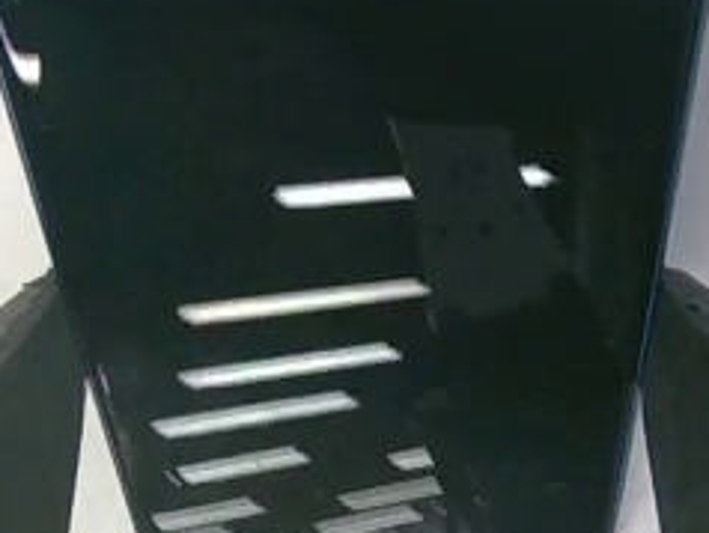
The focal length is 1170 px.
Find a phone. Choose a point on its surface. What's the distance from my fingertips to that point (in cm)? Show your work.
Where the fingertips would meet: pixel (368, 302), depth ≈ 14.9 cm
Phone: pixel (347, 58), depth ≈ 11.7 cm
Forward = object depth − fingertip depth = 11.7 − 14.9 = -3.2 cm
Right of the fingertips ≈ -0.2 cm
Down from the fingertips ≈ -2.8 cm
Total distance = √(forward² + right² + down²) = √((-3.2)² + (-0.2)² + (-2.8)²) = 4.3 cm
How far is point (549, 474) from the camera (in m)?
0.156
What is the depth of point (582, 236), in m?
0.130
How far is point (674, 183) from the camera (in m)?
0.126
